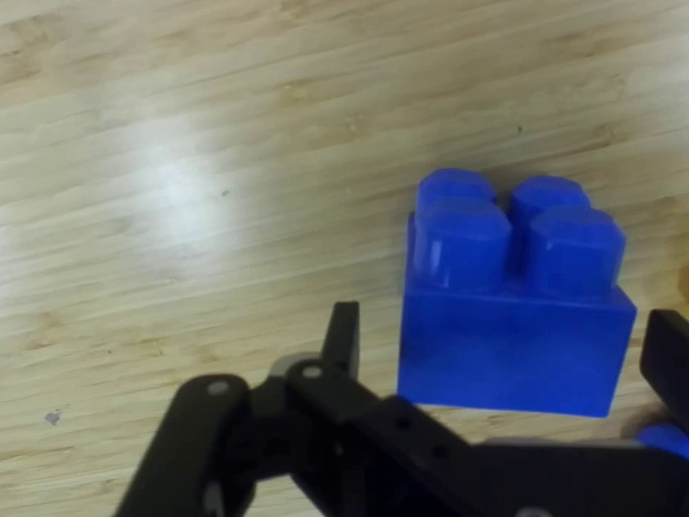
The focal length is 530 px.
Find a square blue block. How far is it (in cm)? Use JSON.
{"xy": [515, 352], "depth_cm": 14.6}
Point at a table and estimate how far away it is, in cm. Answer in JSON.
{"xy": [166, 94], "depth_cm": 18.0}
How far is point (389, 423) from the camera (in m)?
0.091
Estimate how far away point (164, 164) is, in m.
0.191
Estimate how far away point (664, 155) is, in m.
0.183
